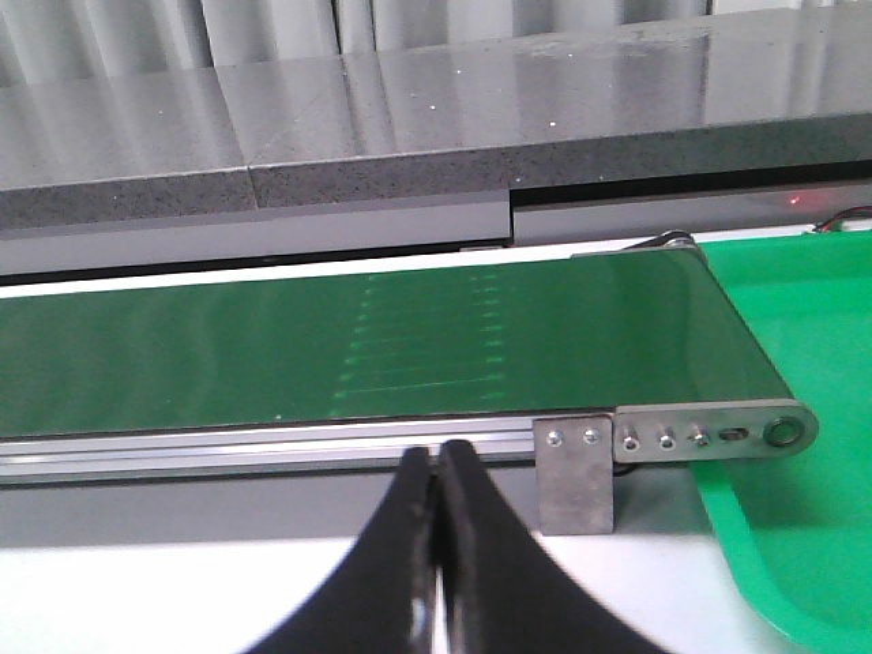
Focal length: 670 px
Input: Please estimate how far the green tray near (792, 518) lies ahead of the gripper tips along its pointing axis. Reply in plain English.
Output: Along the gripper's pointing direction, the green tray near (792, 518) lies ahead of the fingertips by 161 mm.
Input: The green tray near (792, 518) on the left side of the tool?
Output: No.
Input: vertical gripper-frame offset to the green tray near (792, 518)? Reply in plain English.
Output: On the wrist cam picture, the green tray near (792, 518) is away from where the fingers aim, vertically, by 127 mm down.
